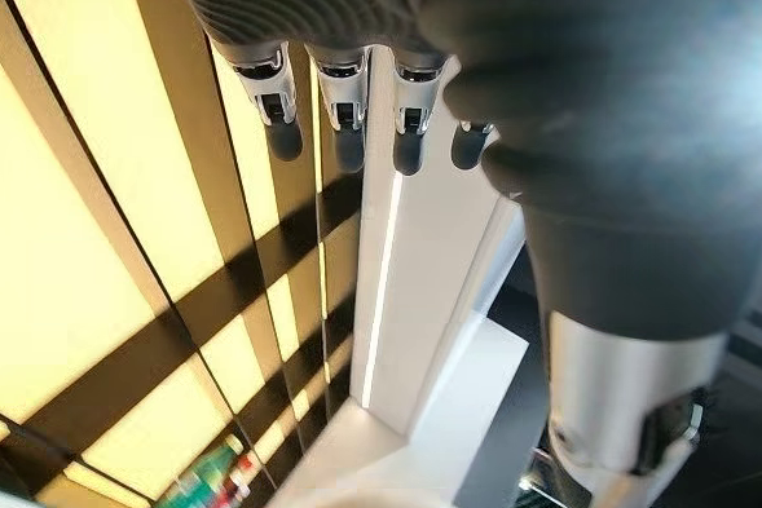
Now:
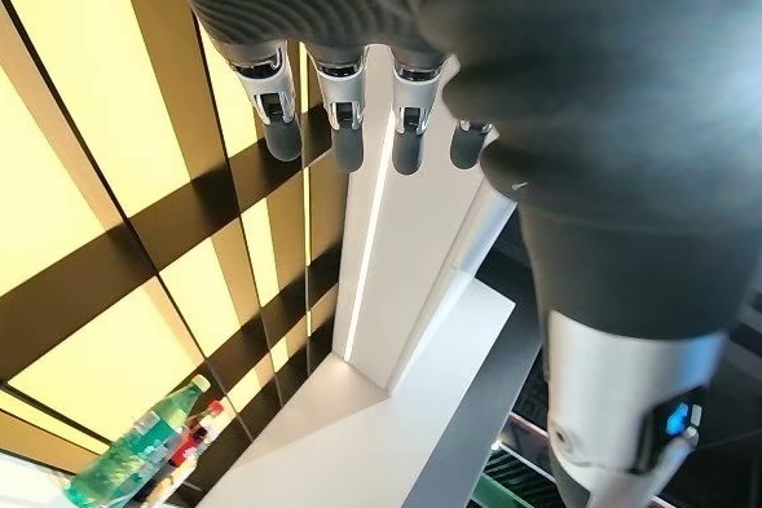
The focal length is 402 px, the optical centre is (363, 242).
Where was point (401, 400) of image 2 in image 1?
[421, 445]
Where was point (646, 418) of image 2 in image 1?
on the gripper
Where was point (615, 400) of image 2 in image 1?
on the gripper
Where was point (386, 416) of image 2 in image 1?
[406, 461]
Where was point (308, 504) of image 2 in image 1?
out of view
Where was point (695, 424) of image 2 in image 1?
on the gripper
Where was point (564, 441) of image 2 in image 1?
on the gripper
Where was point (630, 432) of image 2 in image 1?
on the gripper
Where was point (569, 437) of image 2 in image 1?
on the gripper
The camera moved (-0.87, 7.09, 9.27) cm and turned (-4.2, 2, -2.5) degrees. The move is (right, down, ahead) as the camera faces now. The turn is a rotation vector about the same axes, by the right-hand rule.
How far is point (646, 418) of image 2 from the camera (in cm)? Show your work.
In image 1: it moves with the camera, so can't triangulate
Estimated depth ≈ 6.7 cm
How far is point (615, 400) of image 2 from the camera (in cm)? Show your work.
In image 1: it moves with the camera, so can't triangulate
Estimated depth ≈ 6.8 cm
